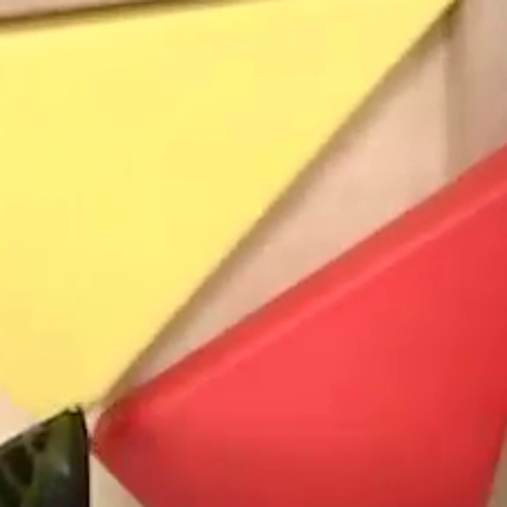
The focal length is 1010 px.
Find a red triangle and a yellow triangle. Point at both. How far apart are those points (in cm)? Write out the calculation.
Red triangle: pixel (316, 452), depth ≈ 12.9 cm
Yellow triangle: pixel (23, 190), depth ≈ 12.0 cm
Difference in the image plane ≈ 4.9 cm
Depth difference = 12.9 - 12.0 = 0.9 cm
Distance = √(difference in the image plane² + depth difference²) = √(4.9² + 0.9²) = 5.0 cm
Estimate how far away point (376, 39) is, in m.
0.113
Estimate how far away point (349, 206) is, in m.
0.128
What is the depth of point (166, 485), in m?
0.132
